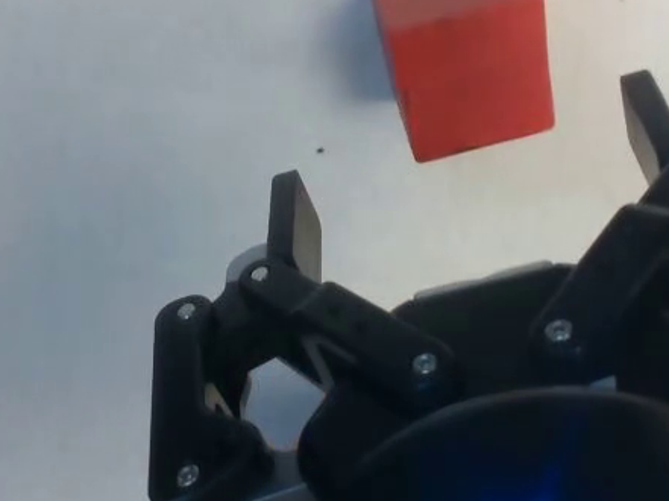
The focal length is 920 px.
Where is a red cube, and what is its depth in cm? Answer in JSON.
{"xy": [460, 15], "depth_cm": 27.8}
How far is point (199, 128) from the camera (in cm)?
35.2
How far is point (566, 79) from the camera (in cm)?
34.9
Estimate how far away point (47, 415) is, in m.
0.432
